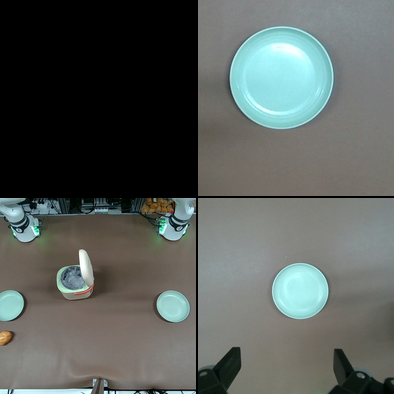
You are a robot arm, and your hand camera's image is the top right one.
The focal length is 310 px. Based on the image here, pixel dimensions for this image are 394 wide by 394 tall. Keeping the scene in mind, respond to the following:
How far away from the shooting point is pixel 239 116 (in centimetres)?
62.4

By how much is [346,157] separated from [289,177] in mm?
125

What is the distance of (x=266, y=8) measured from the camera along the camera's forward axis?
59.3 cm

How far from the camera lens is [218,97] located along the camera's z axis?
2.012 feet

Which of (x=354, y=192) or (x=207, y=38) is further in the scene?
(x=354, y=192)

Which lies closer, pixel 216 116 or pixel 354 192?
pixel 216 116

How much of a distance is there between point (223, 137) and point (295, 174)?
0.17 metres

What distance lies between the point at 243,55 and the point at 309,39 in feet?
0.42

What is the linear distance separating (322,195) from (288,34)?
0.34m

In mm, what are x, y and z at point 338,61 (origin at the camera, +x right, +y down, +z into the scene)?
(81, -72, 624)

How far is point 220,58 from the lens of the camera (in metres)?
0.60

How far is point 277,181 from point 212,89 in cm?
23.8

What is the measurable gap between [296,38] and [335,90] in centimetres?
13.2

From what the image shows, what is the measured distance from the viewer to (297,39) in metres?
0.59

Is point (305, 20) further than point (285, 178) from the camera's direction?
No

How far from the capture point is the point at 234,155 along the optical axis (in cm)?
63.7

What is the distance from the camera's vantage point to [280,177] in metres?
0.66

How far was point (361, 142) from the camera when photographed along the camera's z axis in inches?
25.90

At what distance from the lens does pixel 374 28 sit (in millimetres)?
620

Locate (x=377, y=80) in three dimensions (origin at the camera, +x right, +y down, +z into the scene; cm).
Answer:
(15.9, -3.5, 63.9)

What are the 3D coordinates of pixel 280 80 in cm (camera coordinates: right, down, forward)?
(-3.2, -3.4, 60.9)
